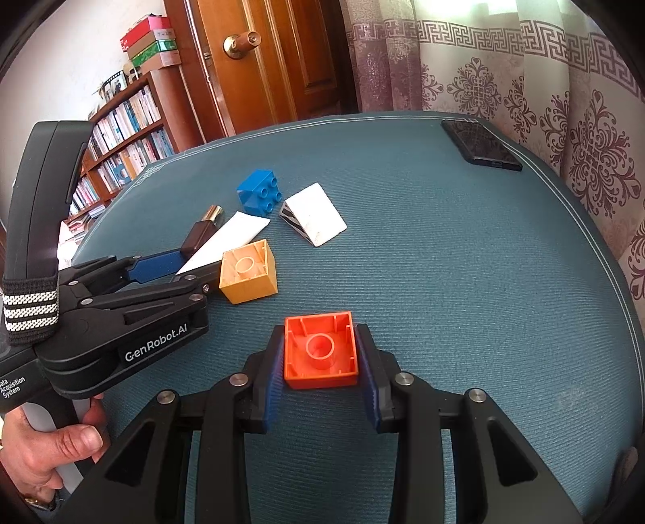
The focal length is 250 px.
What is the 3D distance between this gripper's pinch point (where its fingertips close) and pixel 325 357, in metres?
0.028

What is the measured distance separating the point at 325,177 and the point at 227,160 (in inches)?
7.60

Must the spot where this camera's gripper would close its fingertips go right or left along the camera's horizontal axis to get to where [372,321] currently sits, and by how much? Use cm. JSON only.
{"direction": "right", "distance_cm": 2.8}

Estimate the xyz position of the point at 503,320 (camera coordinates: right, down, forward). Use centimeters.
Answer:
(10.5, 2.9, 10.9)

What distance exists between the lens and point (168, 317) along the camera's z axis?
8.9cm

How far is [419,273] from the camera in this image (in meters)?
0.143

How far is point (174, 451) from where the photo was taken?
0.047 m

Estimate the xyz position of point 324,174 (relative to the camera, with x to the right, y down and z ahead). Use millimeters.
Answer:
(6, -99, 246)

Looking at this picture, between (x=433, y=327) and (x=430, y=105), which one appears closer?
(x=433, y=327)

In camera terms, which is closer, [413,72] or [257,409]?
[257,409]

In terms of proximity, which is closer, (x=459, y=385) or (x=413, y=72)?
(x=459, y=385)

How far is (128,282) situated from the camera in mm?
142

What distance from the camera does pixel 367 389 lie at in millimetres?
82

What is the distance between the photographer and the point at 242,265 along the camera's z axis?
0.491ft

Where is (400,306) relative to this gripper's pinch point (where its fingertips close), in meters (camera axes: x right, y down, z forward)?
(0.044, -0.016, 0.002)

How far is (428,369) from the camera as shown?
0.346 ft

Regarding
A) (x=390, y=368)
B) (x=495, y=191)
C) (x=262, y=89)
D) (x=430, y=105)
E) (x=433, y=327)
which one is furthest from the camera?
(x=262, y=89)

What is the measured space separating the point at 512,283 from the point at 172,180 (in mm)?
465

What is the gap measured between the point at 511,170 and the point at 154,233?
42.5 cm

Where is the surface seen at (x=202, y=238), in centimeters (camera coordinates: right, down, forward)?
(-9.3, -2.5, 18.3)

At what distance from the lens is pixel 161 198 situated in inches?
12.08

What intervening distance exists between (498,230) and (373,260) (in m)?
0.105

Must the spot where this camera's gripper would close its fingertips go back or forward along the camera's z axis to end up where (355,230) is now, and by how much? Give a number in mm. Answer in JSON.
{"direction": "forward", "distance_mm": 50}

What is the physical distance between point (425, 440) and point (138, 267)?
18.9 cm

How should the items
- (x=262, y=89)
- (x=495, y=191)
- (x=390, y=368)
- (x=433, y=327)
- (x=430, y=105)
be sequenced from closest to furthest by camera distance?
(x=390, y=368) → (x=433, y=327) → (x=495, y=191) → (x=430, y=105) → (x=262, y=89)

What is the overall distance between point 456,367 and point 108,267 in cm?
21.8

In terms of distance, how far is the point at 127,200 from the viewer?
364 millimetres
